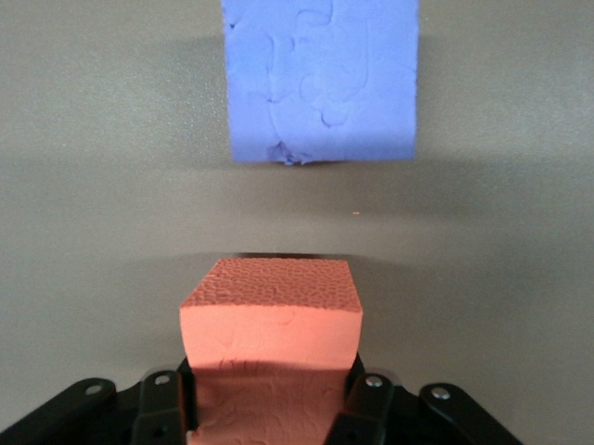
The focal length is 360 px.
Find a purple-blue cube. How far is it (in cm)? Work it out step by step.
Position in the image: (320, 78)
Edges: (226, 82), (416, 82)
Apparent size = 416 - 226 = 190 px
Actual size ~ 6.0 cm
Distance = focal length * actual size / apparent size = 360 * 6.0 / 190 = 11.4 cm
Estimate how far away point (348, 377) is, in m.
0.124
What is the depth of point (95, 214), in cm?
18.4
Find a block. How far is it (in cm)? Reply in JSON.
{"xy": [271, 324], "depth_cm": 11.8}
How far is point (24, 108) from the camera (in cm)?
17.3
